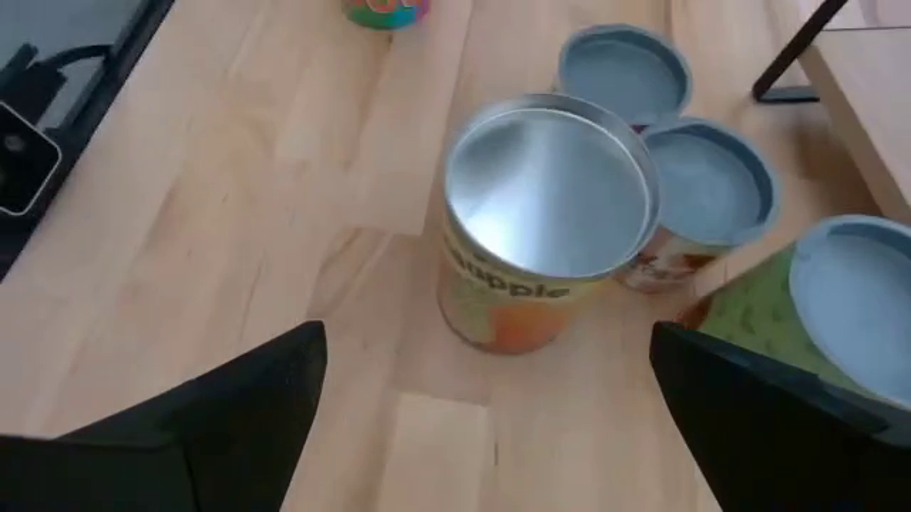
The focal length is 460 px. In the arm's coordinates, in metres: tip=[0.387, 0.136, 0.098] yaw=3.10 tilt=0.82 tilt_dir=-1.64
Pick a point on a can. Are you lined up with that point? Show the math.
Can: at (551, 179)
Going straight down, the gripper lands at: (467, 408)
Gap right in the picture ~ 0.021 m
Gap up in the picture ~ 0.055 m
Picture right, in the arm's axes = (cos(yaw), sin(yaw)) = (cos(3.10), sin(3.10)) = (-0.999, 0.042)
Picture up, in the arm's axes = (-sin(yaw), cos(yaw)) = (-0.042, -0.999)
Move = gap right * picture right + gap up * picture up = 0.021 * (-0.999, 0.042) + 0.055 * (-0.042, -0.999) = (-0.023, -0.054) m
Goal = tip + move = (0.387, 0.136) + (-0.023, -0.054) = (0.364, 0.082) m
Length of the move = sqrt((-0.023)**2 + (-0.054)**2) = 0.059 m
Lined up (within 0.02 m)? 0.059 >= 0.02, so no
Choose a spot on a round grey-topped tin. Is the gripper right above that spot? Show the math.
Round grey-topped tin: at (624, 70)
Going straight down, the gripper lands at: (467, 408)
Gap right in the picture ~ 0.076 m
Gap up in the picture ~ 0.154 m
Picture right, in the arm's axes = (cos(yaw), sin(yaw)) = (cos(3.10), sin(3.10)) = (-0.999, 0.042)
Picture up, in the arm's axes = (-sin(yaw), cos(yaw)) = (-0.042, -0.999)
Move = gap right * picture right + gap up * picture up = 0.076 * (-0.999, 0.042) + 0.154 * (-0.042, -0.999) = (-0.082, -0.151) m
Goal = tip + move = (0.387, 0.136) + (-0.082, -0.151) = (0.305, -0.015) m
Length of the move = sqrt((-0.082)**2 + (-0.151)**2) = 0.172 m
Lined up (within 0.02 m)? 0.172 >= 0.02, so no
